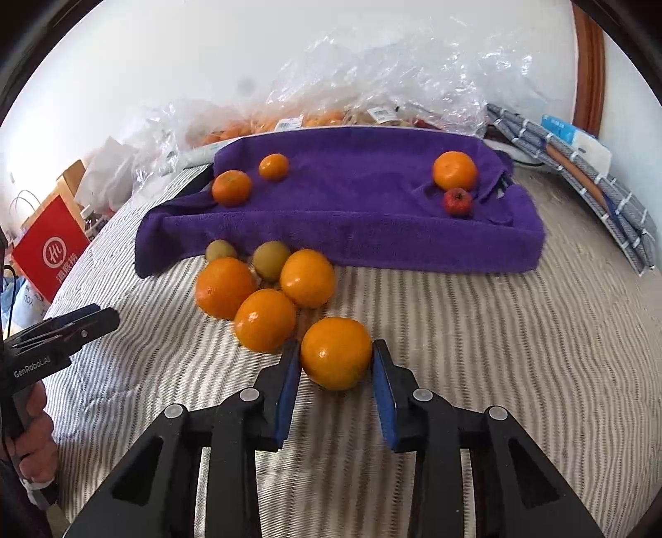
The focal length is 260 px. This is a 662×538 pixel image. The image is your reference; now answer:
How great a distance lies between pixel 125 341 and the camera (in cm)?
14.6

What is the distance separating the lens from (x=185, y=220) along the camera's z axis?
0.178 m

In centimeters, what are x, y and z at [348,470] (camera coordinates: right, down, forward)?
(0.5, 8.4, 9.1)

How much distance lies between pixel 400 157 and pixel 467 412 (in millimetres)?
277

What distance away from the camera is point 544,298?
0.135 m

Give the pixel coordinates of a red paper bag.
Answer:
(50,244)

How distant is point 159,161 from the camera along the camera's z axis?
12.14 inches

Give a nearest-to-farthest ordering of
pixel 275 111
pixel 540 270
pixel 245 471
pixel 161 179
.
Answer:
pixel 245 471, pixel 540 270, pixel 161 179, pixel 275 111

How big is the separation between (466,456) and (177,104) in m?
0.516

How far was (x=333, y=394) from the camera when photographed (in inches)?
4.59

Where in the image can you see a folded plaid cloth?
[599, 194]

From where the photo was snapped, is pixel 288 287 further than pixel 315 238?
No

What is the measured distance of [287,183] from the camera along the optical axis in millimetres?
253

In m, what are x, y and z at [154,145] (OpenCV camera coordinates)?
(-0.317, -0.239, 0.314)

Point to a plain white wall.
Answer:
(173, 62)

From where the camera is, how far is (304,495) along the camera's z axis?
84mm

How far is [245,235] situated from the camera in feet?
0.570

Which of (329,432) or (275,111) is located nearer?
(329,432)

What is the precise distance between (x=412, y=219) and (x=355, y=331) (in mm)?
76

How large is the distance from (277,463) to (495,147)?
40.4 cm
